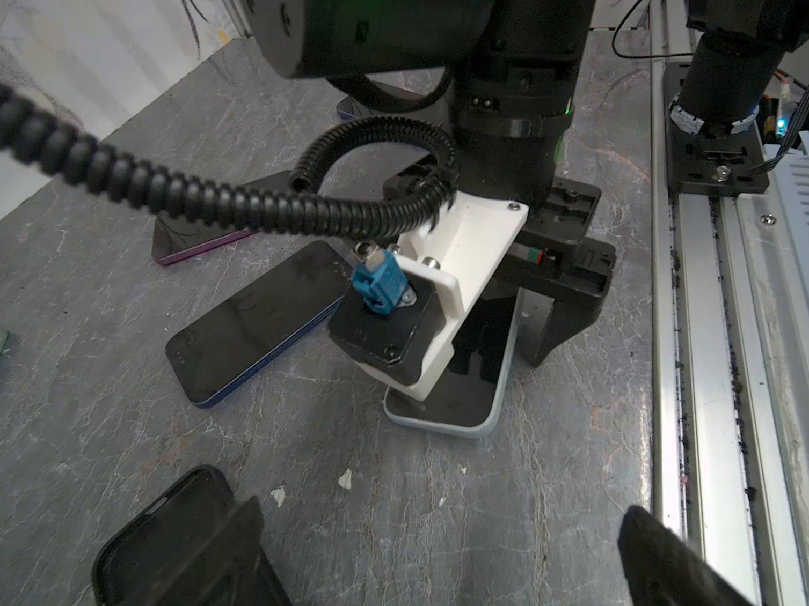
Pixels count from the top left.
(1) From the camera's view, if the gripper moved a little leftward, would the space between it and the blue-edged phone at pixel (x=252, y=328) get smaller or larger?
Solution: smaller
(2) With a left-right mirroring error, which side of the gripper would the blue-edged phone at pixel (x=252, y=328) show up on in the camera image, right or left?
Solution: right
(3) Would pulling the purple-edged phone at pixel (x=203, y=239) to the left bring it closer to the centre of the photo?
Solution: no
